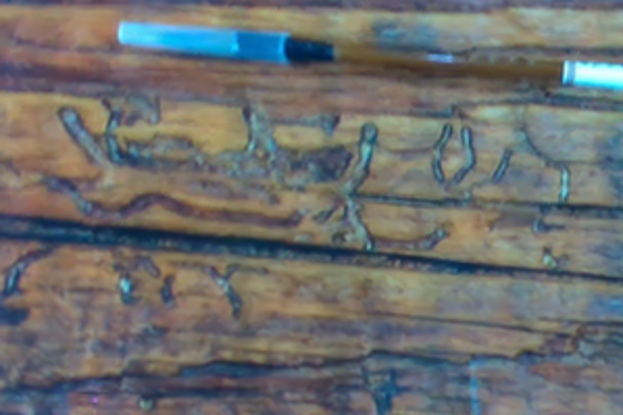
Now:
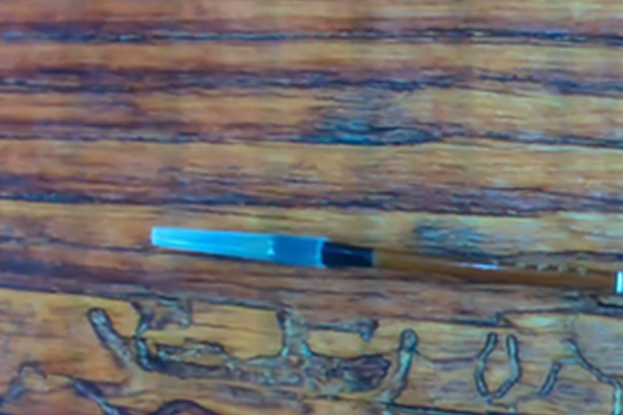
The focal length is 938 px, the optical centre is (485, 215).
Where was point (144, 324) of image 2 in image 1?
[114, 121]
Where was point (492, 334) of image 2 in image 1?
[448, 125]
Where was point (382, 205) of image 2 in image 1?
[341, 4]
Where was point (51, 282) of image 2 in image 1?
[21, 82]
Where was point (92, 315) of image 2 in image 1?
[63, 114]
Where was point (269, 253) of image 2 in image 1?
[234, 49]
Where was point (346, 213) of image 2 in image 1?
[307, 13]
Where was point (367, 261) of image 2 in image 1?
[328, 56]
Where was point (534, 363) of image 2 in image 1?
[487, 152]
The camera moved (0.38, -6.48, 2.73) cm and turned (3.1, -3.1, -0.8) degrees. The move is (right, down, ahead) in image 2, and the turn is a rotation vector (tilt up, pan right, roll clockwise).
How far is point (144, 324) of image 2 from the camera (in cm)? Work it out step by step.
Same point in image 1: (114, 121)
Lens distortion: small
With the camera's turn undone = (114, 121) rotated by (-3.1, 3.1, 0.8) degrees = (174, 169)
Disparity in y = 169 - 324 = -155 px
Pixels from centre = 169 - 215 = -46 px
Depth = (focal length * move down - pixels from centre * move ahead) / disparity = (938 * (-6.48) - (-46) * 2.73) / (-155) = (-6078.24 - (-125.58)) / (-155) = -5952.66 / (-155) = 38.4 cm
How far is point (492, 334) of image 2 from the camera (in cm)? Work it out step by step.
Same point in image 1: (448, 125)
Lens distortion: small
With the camera's turn undone = (448, 125) rotated by (-3.1, 3.1, 0.8) degrees = (500, 176)
Disparity in y = 176 - 334 = -158 px
Pixels from centre = 176 - 215 = -39 px
Depth = (focal length * move down - pixels from centre * move ahead) / disparity = (938 * (-6.48) - (-39) * 2.73) / (-158) = (-6078.24 - (-106.47)) / (-158) = -5971.77 / (-158) = 37.8 cm
